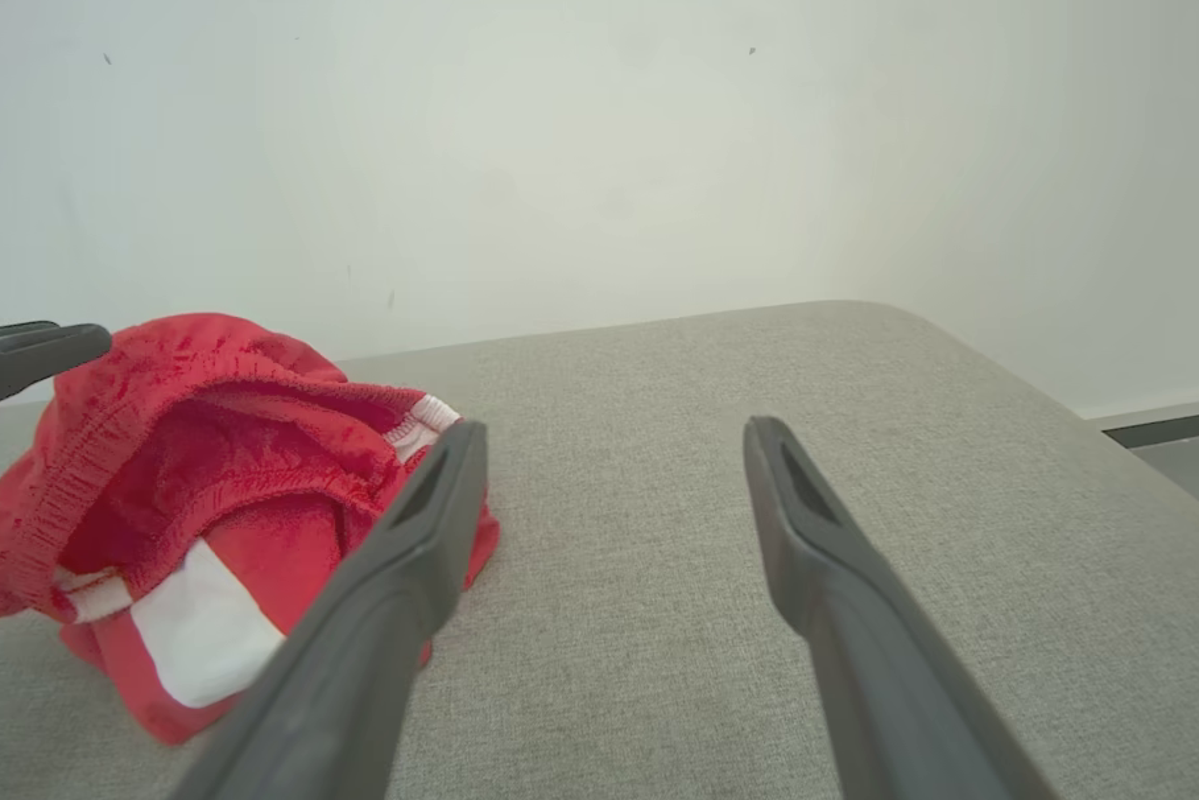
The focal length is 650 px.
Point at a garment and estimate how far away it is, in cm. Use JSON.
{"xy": [218, 465], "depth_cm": 24.3}
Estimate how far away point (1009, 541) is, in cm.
29.3
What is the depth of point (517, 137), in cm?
62.2
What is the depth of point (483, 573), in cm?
28.5
